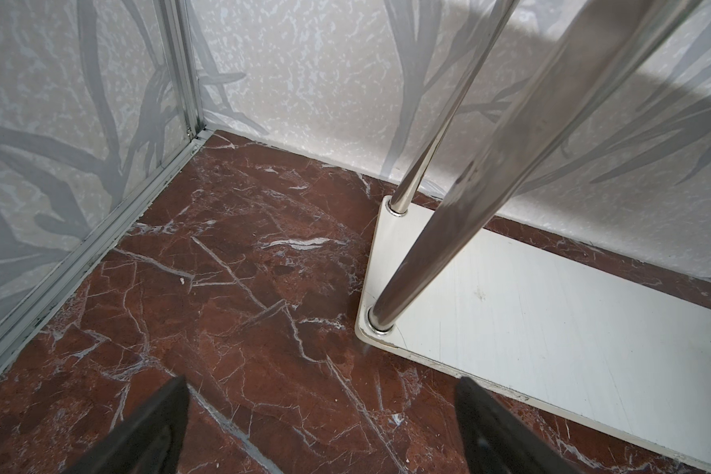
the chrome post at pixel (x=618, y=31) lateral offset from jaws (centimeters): 9 right
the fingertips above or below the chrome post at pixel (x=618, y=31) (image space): below
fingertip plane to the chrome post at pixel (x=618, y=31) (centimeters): 4
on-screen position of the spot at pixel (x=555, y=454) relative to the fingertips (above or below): below
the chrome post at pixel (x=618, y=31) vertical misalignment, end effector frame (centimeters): 10 up
